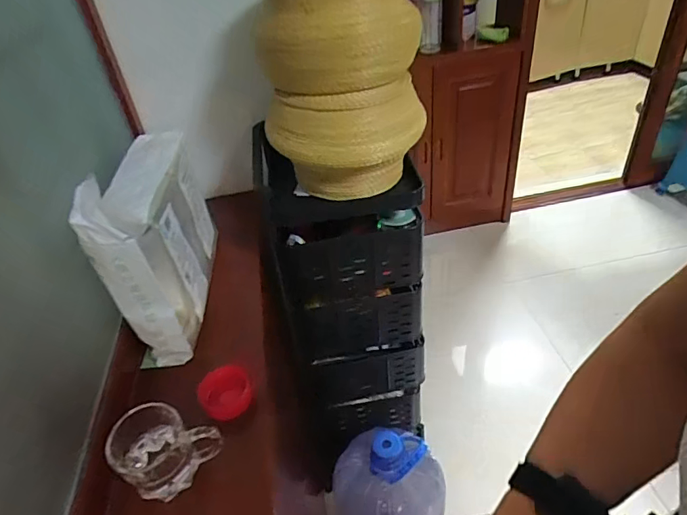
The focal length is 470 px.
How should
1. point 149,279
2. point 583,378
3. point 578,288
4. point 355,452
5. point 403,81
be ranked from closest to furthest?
1. point 583,378
2. point 149,279
3. point 403,81
4. point 355,452
5. point 578,288

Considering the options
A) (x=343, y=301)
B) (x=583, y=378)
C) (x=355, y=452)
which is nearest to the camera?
(x=583, y=378)

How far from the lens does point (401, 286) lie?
911 millimetres

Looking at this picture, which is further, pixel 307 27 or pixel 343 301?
pixel 343 301

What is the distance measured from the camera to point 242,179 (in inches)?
41.38

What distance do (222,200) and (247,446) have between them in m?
0.52

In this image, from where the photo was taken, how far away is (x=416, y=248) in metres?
0.85

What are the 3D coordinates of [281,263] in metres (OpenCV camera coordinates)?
(-0.113, 0.010, 0.851)

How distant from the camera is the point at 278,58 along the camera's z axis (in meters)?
0.68

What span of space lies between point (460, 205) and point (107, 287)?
2.39 metres

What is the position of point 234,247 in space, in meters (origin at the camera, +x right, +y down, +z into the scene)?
(-0.206, -0.018, 0.889)

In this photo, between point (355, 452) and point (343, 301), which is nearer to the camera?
point (343, 301)

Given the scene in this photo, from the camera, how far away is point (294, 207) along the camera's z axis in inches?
31.72

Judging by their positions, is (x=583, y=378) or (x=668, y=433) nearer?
(x=668, y=433)

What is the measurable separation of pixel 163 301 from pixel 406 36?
1.692ft

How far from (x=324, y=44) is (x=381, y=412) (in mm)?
875

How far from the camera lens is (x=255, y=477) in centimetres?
60.0

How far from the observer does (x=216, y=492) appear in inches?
23.03

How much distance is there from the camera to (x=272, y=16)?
62.9 cm

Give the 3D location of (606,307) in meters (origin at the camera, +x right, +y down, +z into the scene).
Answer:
(1.143, 0.215, 2.039)

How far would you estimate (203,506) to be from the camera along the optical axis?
1.893 feet

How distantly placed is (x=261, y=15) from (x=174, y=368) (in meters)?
0.51

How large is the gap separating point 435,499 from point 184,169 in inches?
33.45
